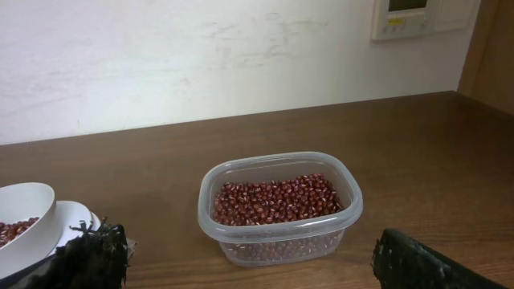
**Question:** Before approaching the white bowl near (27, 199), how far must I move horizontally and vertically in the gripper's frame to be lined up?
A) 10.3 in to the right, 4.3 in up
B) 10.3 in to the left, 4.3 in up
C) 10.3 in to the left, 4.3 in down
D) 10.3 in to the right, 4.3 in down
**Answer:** C

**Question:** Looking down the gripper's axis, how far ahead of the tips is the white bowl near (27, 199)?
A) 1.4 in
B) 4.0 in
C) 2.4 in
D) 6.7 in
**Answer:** D

